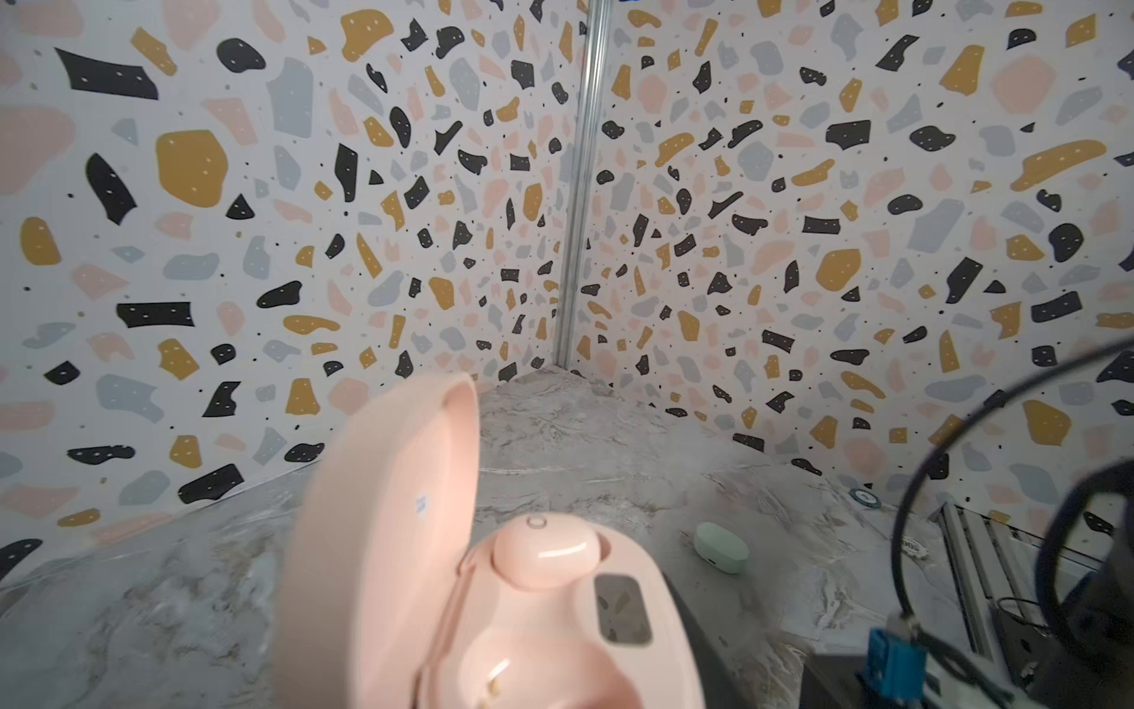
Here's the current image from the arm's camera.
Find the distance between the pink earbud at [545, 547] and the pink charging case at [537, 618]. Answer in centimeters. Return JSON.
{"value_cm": 1.2}
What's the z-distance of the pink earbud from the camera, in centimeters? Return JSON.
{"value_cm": 7.9}
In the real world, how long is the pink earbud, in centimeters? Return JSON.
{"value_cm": 2.2}
